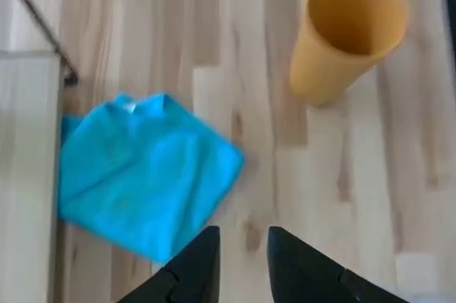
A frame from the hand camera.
Operator: which direction should the robot hand go, and how much, to face the orange cup at 351,32 straight on
(A) right by 12.5cm, down by 9.0cm (B) left by 12.5cm, up by 9.0cm (C) right by 12.5cm, up by 9.0cm (D) left by 12.5cm, down by 9.0cm
Robot: (C) right by 12.5cm, up by 9.0cm
Operator: Give the along-axis distance from the fingertip plane to the orange cup at 351,32.
(A) 12.7cm (B) 18.6cm (C) 40.0cm (D) 27.3cm
Robot: (D) 27.3cm
